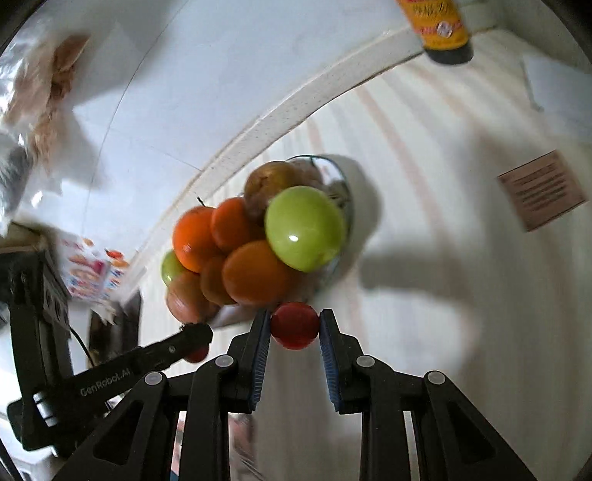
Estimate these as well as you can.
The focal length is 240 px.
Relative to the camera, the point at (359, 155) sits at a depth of 22.2 centimeters.
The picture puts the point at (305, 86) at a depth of 26.0 centimeters.
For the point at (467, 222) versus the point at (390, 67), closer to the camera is the point at (467, 222).
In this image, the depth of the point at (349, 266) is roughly 19.2 centimeters.
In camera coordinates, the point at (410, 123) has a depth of 19.2 centimeters.
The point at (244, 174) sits 36.1 centimeters from the camera.
